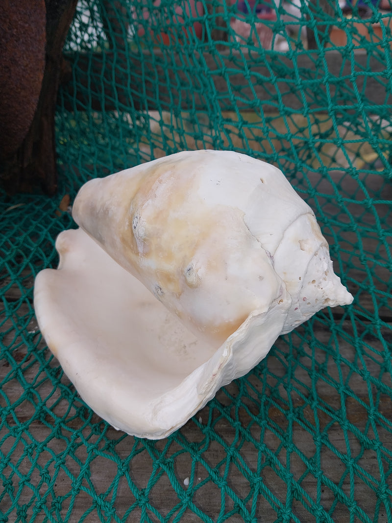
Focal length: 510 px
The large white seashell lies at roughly 29.9 cm from the camera.
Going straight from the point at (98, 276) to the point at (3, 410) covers 11.6 cm.
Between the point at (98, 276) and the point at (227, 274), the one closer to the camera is the point at (227, 274).
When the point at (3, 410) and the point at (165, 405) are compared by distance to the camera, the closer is the point at (165, 405).
